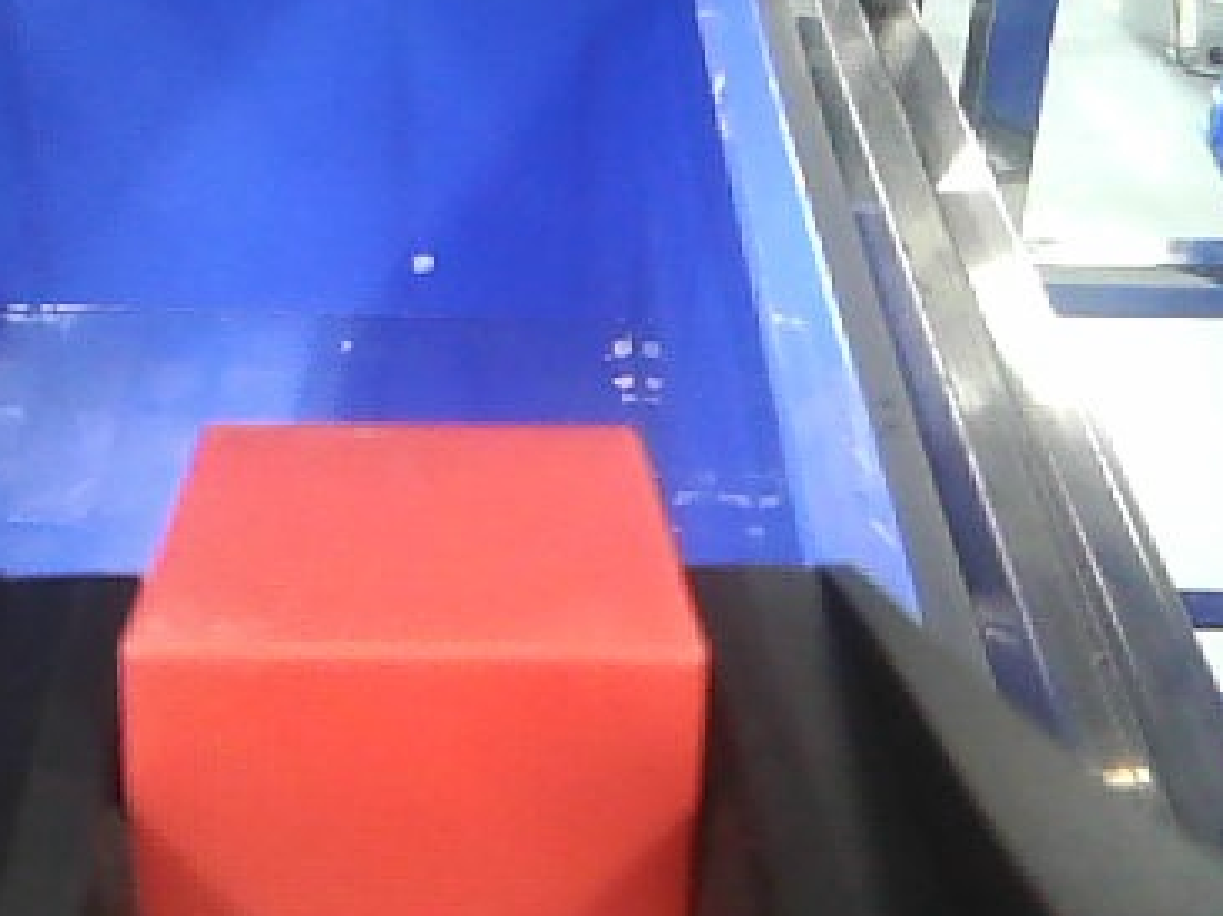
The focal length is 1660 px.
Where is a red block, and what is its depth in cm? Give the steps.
Position in the image: (419, 643)
Endpoints: (125, 760), (700, 760)
Size in pixels = 700 - 125 = 575 px
Physical size: about 3.4 cm
Distance from the camera = focal length * physical size / size in pixels = 1660 * 3.4 / 575 = 9.8 cm
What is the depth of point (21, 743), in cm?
9.3
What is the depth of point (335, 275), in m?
0.609
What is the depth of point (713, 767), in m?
0.097
